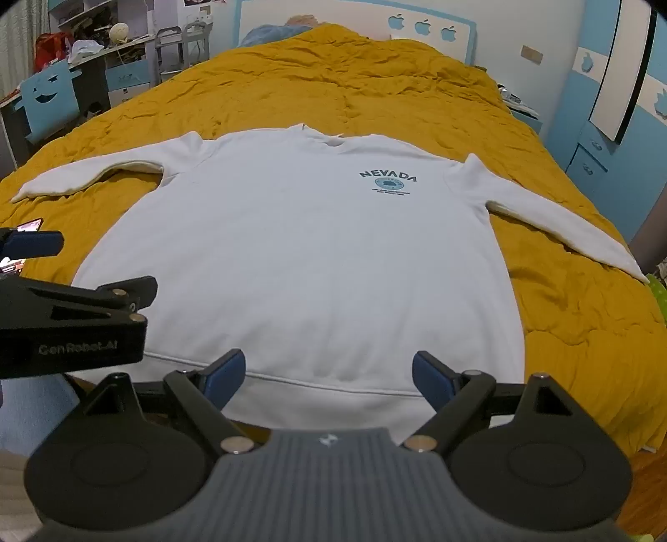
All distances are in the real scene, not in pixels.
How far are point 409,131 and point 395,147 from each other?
13.8 centimetres

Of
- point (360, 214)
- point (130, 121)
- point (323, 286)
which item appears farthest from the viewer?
point (130, 121)

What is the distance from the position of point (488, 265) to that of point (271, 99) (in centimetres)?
83.0

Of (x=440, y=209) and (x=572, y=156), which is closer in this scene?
(x=440, y=209)

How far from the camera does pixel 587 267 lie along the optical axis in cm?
41.2

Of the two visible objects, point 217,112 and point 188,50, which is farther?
point 188,50

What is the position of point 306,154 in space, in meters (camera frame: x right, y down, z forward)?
(-0.043, -0.248, 0.574)

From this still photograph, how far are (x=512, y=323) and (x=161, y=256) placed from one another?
40.9 centimetres

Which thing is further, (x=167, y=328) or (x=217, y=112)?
(x=217, y=112)

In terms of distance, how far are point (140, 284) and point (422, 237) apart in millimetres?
337

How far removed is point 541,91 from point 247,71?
2144mm

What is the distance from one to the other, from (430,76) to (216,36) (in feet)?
5.318

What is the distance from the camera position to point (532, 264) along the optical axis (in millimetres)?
376

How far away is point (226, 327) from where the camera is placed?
27.5 cm

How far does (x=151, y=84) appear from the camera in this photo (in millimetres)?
1574

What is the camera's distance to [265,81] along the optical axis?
106.5cm

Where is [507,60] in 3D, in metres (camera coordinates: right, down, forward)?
(1.307, -1.607, 1.549)

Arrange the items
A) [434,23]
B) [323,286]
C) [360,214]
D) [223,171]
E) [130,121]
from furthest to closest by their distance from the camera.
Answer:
[434,23]
[130,121]
[223,171]
[360,214]
[323,286]

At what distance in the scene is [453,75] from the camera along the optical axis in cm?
129.2

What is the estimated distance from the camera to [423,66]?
1.260 meters

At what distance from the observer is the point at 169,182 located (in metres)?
0.474

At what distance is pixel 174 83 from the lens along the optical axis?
93.8cm

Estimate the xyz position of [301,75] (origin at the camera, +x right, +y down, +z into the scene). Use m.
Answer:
(-0.117, -0.887, 1.127)
